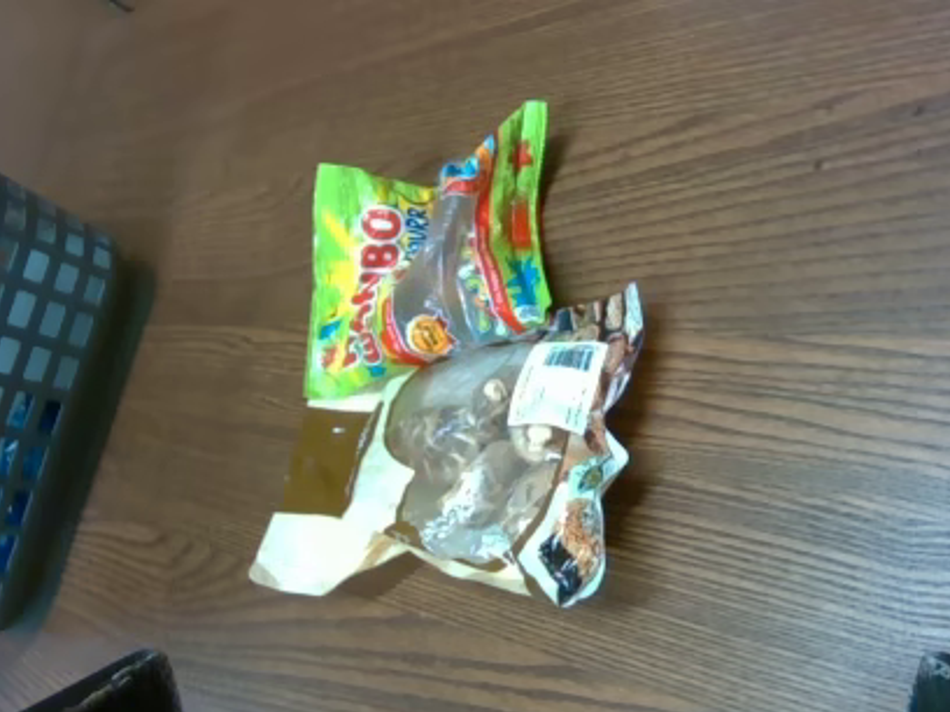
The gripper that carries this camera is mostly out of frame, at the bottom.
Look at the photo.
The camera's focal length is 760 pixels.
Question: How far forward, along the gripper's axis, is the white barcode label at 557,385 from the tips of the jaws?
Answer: 25.5 centimeters

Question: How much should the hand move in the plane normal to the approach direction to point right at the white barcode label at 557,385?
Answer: Right: 0.8 centimeters and down: 6.3 centimeters

